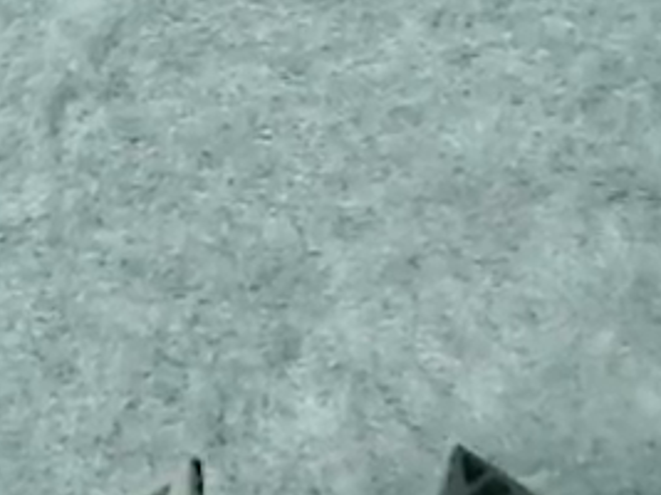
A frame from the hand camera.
The depth of the spot at pixel (25, 332) is 21.7 cm.
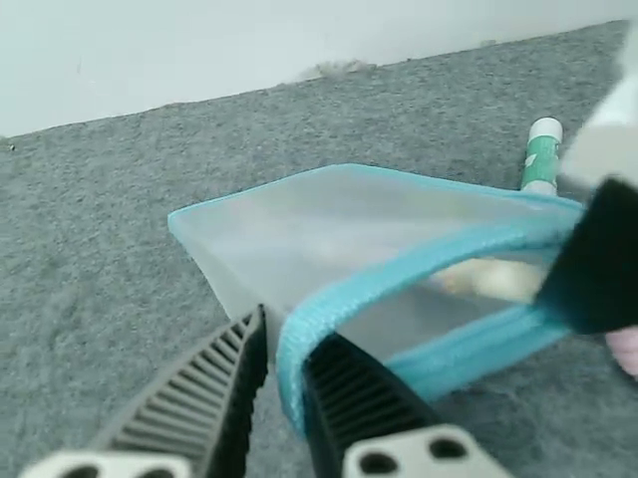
The depth of the spot at pixel (528, 159) is 29.3 cm.
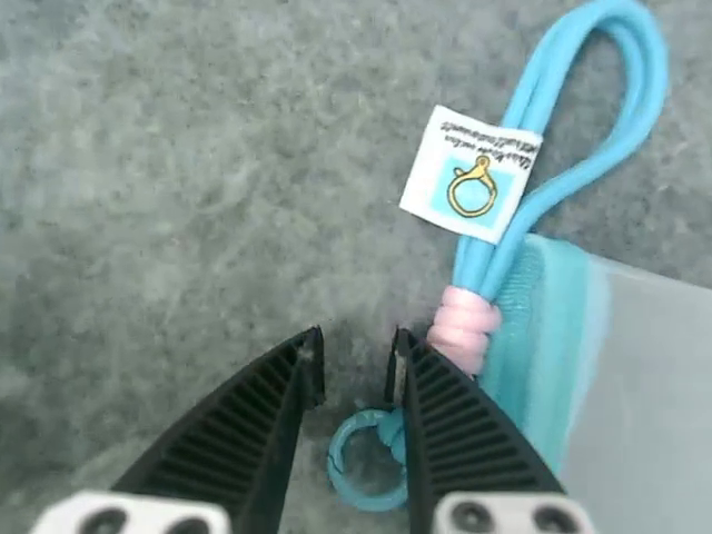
The depth of the white tag near (470, 171) is 12.8 cm.
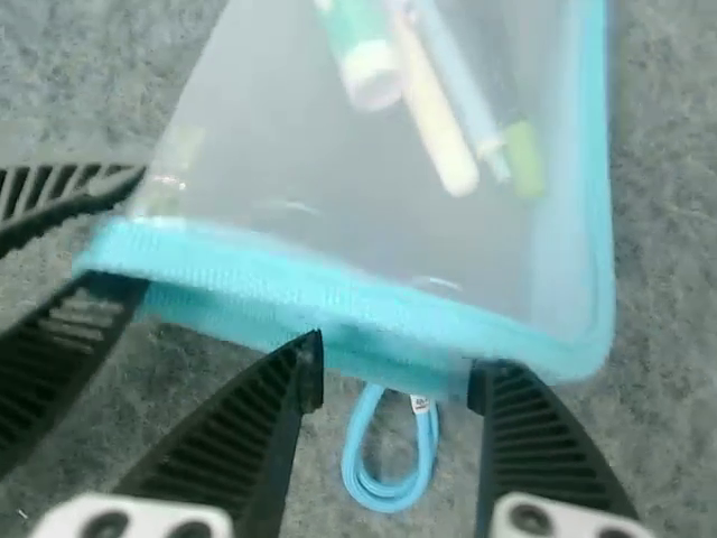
The depth of the spot at pixel (658, 133) is 21.8 cm.
